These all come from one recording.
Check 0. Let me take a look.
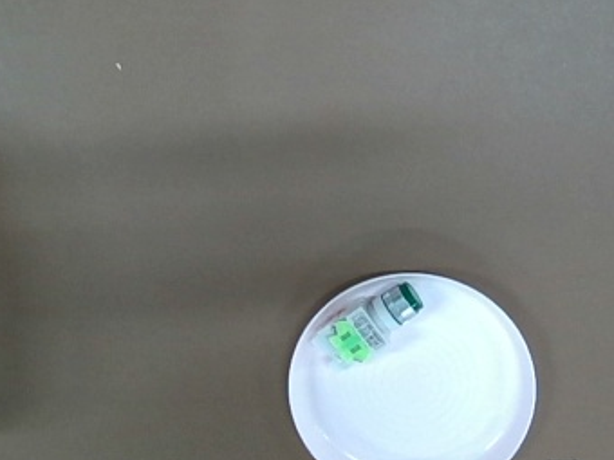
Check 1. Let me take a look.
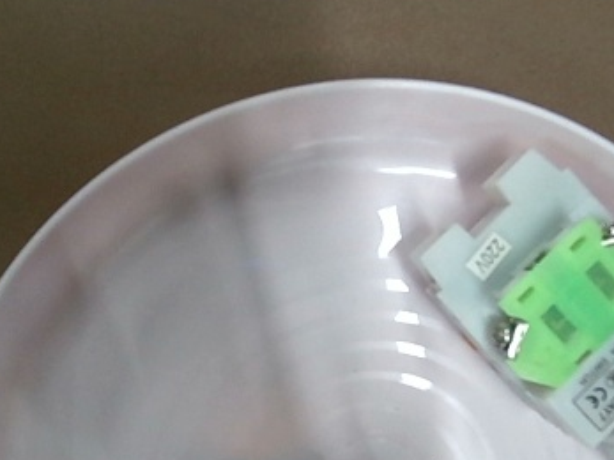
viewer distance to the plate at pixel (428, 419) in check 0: 21 inches
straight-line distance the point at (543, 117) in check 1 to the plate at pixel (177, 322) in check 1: 3 inches
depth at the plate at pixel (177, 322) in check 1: 6 inches
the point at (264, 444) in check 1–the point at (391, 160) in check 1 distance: 3 inches
